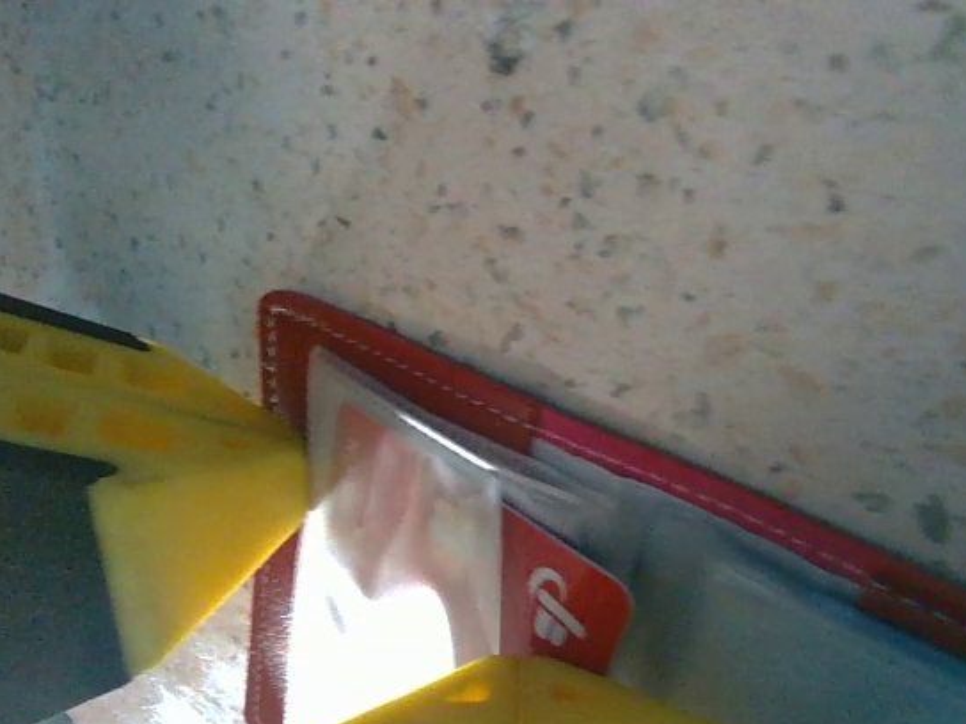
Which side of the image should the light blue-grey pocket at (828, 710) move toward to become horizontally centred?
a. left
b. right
a.
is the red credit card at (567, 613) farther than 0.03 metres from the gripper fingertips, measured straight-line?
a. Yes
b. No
b.
